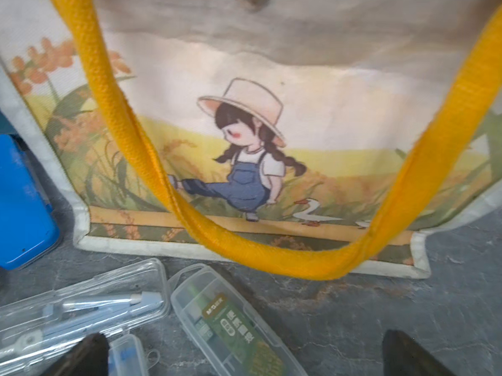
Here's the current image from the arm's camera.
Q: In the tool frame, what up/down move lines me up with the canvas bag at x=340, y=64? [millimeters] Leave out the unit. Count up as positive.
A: 77
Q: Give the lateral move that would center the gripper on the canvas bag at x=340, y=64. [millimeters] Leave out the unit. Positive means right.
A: 41
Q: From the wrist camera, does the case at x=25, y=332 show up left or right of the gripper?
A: left
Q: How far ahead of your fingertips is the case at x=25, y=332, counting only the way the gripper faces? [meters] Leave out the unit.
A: 0.081
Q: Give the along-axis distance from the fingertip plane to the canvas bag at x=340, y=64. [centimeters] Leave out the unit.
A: 7.4
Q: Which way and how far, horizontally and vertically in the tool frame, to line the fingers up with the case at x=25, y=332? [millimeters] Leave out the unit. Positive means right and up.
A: -168, -101
